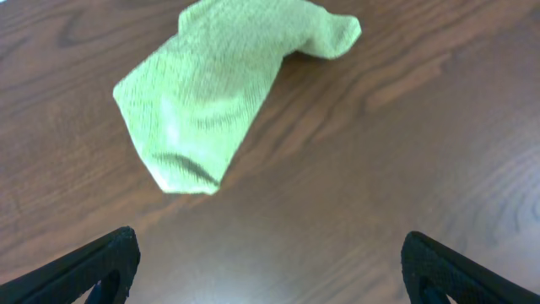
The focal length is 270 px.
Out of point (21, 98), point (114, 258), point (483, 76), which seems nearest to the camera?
point (114, 258)

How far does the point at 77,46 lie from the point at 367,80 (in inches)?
13.71

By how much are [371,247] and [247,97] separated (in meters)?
0.20

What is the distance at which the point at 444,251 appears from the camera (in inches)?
2.97

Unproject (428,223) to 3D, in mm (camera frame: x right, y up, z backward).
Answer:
(165, -74, -279)

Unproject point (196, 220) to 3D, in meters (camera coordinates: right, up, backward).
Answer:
(-0.076, -0.074, -0.290)

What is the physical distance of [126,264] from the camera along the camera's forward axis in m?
0.09

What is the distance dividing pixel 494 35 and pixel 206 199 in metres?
0.37

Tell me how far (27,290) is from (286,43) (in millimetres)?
249

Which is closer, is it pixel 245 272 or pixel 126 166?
pixel 245 272

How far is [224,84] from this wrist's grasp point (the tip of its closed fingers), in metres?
0.20

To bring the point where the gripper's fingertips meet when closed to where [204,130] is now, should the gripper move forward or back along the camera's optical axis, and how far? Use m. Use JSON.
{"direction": "forward", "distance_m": 0.175}

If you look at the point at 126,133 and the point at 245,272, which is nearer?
the point at 245,272

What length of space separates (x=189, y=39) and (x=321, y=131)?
16.4 centimetres

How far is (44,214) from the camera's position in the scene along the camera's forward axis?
298mm

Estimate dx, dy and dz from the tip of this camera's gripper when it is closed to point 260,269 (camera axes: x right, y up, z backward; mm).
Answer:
(-7, -87, -184)

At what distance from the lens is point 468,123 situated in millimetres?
294

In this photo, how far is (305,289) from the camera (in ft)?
0.90

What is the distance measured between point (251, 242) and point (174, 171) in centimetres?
10.7

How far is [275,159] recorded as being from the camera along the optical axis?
0.30m

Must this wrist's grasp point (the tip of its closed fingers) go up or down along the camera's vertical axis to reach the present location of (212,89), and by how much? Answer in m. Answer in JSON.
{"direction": "up", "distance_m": 0.093}

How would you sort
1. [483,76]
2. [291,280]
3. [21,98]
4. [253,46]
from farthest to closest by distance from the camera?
[21,98] > [483,76] > [291,280] > [253,46]

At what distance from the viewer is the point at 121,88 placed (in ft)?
0.83

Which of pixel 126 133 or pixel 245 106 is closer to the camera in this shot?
pixel 245 106

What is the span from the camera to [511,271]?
0.878 ft

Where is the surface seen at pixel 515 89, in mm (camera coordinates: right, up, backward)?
(273, 67, -298)

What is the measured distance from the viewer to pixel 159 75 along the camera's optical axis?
0.836ft
